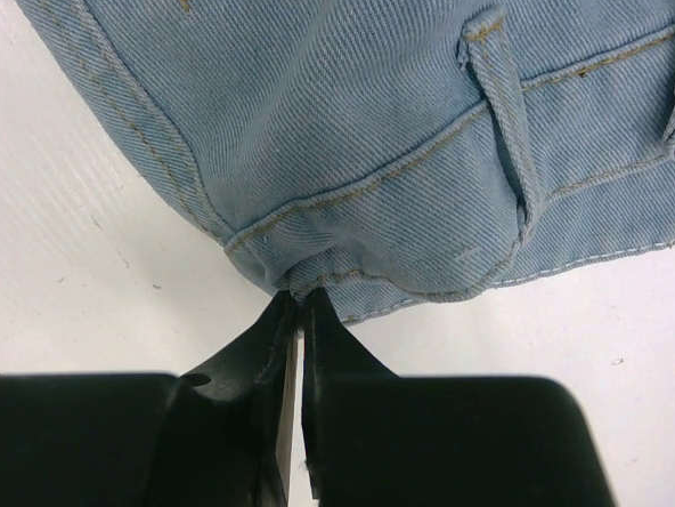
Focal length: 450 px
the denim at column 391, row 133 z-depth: 0.11 meters
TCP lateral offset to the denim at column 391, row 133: right: 0.02 meters
